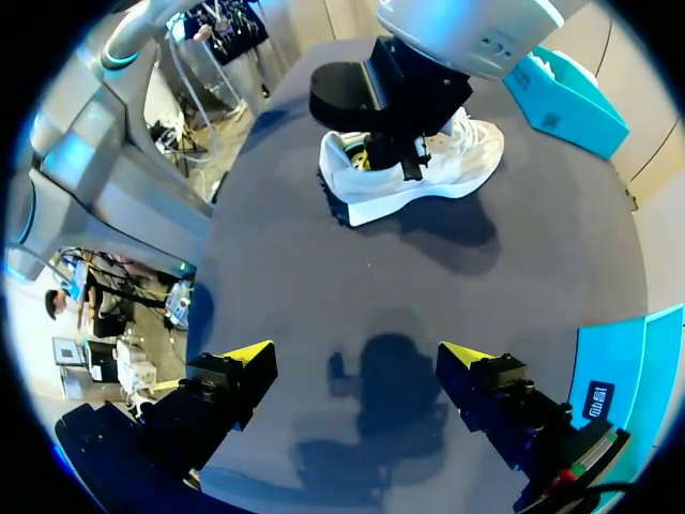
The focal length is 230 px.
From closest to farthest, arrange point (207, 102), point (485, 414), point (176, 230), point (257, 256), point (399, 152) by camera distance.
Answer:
point (485, 414) < point (399, 152) < point (257, 256) < point (176, 230) < point (207, 102)

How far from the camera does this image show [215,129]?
5.918 feet

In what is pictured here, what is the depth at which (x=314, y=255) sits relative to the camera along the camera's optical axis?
0.30 metres

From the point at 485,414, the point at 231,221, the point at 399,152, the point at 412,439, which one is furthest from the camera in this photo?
the point at 231,221

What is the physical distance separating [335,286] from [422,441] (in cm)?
23.9

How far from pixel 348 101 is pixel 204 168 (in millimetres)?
2164

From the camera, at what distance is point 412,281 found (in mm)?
273

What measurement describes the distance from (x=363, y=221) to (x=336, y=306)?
117 mm

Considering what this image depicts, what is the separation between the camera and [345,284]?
28.7cm

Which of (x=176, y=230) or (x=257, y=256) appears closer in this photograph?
(x=257, y=256)

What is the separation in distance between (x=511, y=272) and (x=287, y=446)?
1.301 feet

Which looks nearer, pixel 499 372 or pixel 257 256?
pixel 499 372

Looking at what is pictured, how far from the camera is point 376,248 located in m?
0.29

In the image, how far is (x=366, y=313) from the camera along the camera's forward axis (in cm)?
27.2

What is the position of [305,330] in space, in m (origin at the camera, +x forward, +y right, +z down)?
(0.278, -0.067, 0.087)

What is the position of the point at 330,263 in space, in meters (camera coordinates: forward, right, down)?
(0.298, -0.036, 0.001)

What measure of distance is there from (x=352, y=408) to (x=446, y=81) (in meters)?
0.34

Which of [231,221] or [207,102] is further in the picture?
[207,102]

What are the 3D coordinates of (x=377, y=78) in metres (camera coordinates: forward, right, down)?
(0.125, 0.015, -0.136)

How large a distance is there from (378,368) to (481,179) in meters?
0.29

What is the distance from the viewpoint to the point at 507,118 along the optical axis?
0.32 metres

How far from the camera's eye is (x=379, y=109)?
13.4 centimetres

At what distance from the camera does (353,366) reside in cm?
25.6
